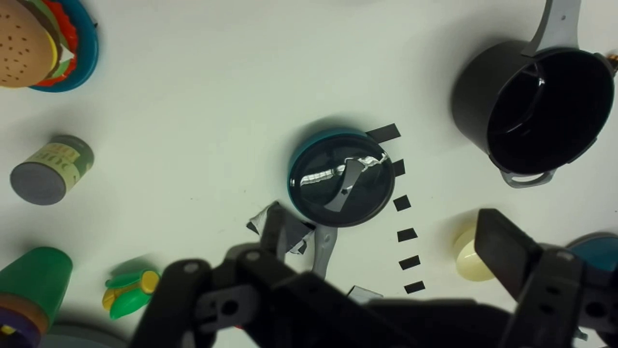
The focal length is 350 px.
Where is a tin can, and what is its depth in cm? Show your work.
Pixel: (62, 162)
Edge pixels: (38, 150), (69, 191)
Size in pixels = sqrt((69 - 38)^2 + (191 - 150)^2) = 51 px
Physical size: about 4.5 cm
Depth = focal length * physical size / size in pixels = 350 * 4.5 / 51 = 30.9 cm
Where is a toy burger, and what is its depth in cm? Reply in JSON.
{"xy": [24, 48], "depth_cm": 25.9}
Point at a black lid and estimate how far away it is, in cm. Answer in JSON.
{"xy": [342, 180], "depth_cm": 36.3}
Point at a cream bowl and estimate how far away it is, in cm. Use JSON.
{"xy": [467, 261], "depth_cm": 48.2}
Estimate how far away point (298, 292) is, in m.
0.091
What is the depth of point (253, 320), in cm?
11.6
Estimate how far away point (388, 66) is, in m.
0.356
